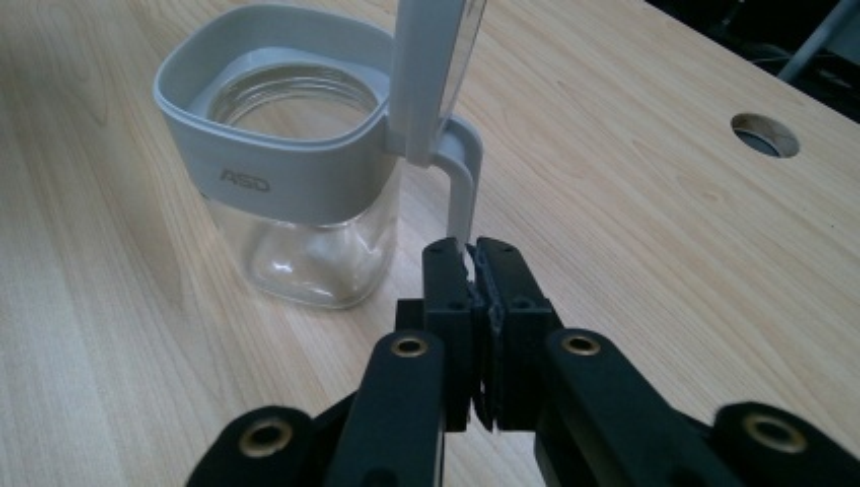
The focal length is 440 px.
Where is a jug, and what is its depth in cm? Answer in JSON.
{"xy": [303, 98], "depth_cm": 18.3}
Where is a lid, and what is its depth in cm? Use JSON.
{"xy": [437, 25], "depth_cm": 10.2}
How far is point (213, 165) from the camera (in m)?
0.139
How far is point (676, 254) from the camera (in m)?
0.252
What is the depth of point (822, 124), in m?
0.342
